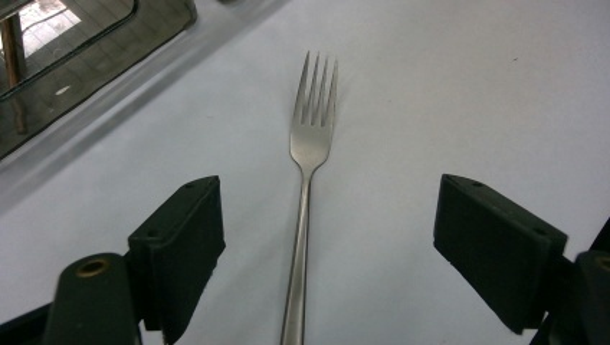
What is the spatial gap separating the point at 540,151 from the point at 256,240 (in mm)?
183

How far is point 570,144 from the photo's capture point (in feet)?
0.651

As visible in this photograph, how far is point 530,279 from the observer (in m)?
0.066

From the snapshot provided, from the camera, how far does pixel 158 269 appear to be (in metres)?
0.063

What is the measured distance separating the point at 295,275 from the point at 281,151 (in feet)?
0.224

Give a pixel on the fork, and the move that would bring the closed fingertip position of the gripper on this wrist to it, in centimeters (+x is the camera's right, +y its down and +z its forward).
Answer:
(307, 176), offset (-0.8, -0.6, 6.3)

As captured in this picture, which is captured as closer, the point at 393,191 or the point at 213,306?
the point at 213,306

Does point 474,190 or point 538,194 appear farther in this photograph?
point 538,194

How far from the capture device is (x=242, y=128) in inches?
7.14

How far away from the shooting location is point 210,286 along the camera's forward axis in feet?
0.515

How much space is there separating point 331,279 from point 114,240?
11.3 cm

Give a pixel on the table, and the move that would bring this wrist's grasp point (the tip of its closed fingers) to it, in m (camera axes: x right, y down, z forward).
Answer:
(466, 86), offset (0.096, -0.064, 0.090)

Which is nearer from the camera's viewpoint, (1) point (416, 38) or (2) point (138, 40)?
(2) point (138, 40)

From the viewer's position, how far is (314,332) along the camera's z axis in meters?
0.156

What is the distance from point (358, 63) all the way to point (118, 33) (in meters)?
0.136

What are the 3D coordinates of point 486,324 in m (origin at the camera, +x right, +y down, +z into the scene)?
(0.097, 0.080, 0.164)

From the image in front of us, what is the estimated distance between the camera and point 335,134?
0.610ft

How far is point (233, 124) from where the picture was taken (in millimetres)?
182

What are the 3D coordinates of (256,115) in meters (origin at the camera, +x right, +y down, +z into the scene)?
(-0.028, -0.034, 0.184)
